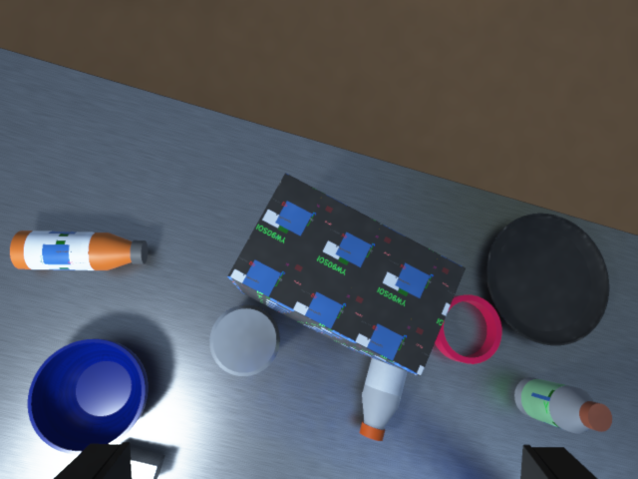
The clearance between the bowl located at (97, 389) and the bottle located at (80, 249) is 83 mm.
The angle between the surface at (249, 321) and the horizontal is 0 degrees.
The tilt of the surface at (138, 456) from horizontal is 89 degrees.
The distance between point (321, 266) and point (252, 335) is 150 mm.
